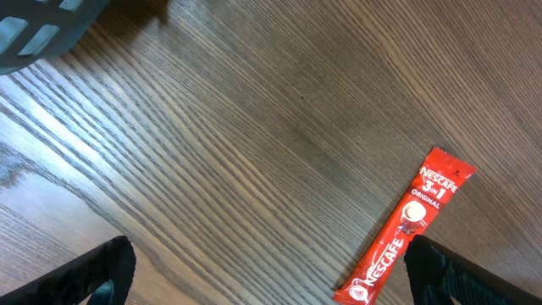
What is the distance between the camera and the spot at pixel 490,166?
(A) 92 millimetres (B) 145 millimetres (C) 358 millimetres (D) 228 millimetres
(D)
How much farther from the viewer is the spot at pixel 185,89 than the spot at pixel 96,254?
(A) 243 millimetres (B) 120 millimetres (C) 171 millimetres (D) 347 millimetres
(B)
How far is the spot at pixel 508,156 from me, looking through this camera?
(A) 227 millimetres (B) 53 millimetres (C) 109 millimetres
(A)
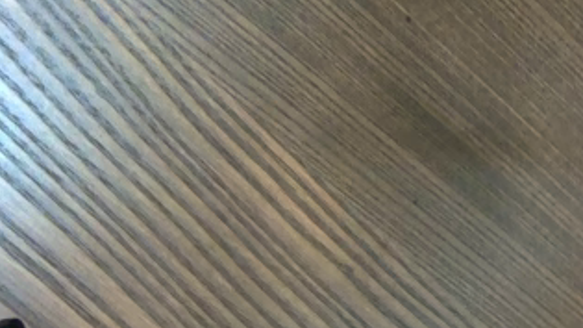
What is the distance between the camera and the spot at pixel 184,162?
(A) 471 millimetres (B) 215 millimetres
(B)
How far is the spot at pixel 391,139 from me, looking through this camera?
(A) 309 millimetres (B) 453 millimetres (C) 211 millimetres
(C)
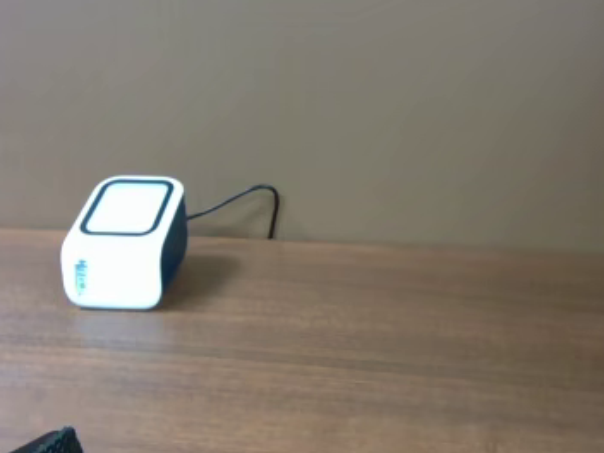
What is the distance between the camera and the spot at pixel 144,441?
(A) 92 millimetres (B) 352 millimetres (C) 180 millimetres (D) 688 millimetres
(B)
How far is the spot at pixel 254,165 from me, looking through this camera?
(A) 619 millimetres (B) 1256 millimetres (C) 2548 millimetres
(A)
